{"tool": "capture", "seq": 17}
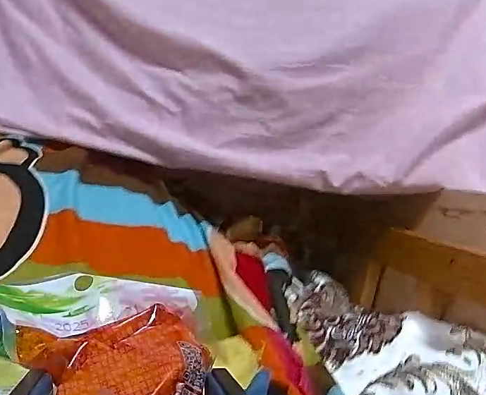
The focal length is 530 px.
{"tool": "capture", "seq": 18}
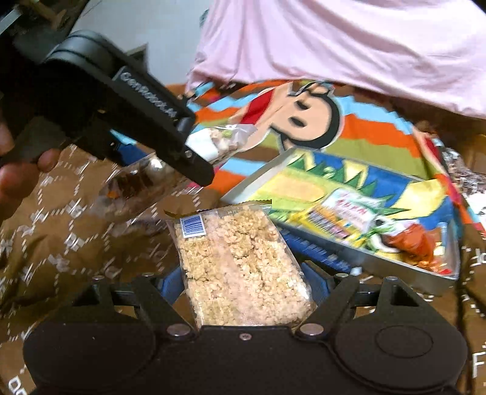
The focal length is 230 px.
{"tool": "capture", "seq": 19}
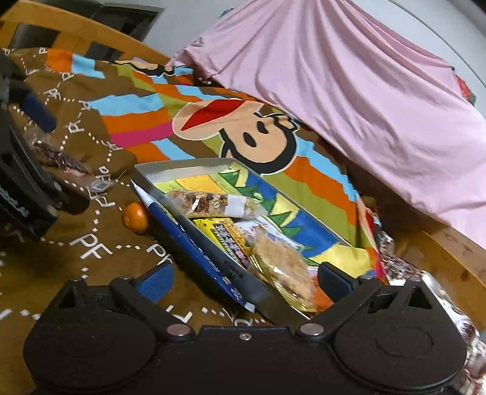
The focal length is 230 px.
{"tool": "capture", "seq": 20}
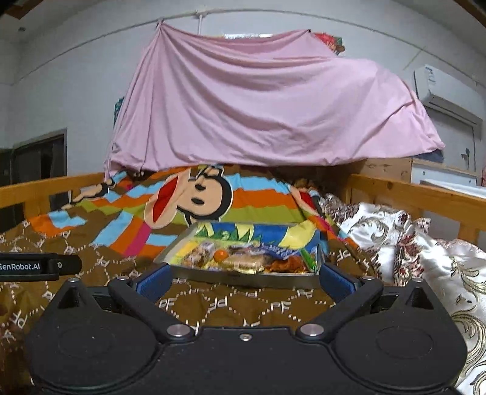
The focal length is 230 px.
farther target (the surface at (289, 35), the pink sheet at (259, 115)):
the surface at (289, 35)
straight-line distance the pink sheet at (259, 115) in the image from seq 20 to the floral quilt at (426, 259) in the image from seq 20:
79.2 centimetres
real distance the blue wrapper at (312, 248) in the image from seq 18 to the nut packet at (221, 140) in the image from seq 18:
16.0 centimetres
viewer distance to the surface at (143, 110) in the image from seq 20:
105.8 centimetres
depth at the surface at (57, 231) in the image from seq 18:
24.2 centimetres
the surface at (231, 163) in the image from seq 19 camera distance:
46.4 centimetres
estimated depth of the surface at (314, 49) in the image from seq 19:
69.9 centimetres
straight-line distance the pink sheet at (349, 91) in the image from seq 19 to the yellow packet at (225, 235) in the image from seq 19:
67.2 centimetres
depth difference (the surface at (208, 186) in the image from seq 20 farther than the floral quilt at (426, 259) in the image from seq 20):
55.7 centimetres
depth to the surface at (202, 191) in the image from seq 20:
79.6 centimetres
